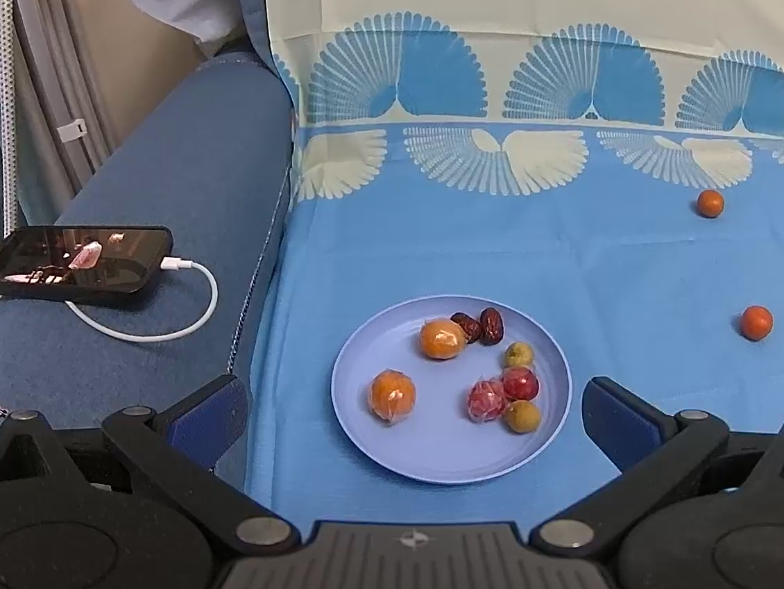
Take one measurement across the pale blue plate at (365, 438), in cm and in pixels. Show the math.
Real span ~ 20.2 cm
Edge pixels: (330, 390), (572, 390)
Span in the image = 572 - 330 = 242 px
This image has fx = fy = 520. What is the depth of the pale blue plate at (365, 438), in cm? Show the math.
Distance from the camera = focal length * real span / span in the image = 520 * 20.2 / 242 = 43.4 cm
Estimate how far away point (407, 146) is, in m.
0.76
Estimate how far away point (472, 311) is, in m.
0.50
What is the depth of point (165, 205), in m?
0.42
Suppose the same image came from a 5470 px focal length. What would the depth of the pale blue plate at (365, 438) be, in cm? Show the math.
Distance from the camera = focal length * real span / span in the image = 5470 * 20.2 / 242 = 456.6 cm
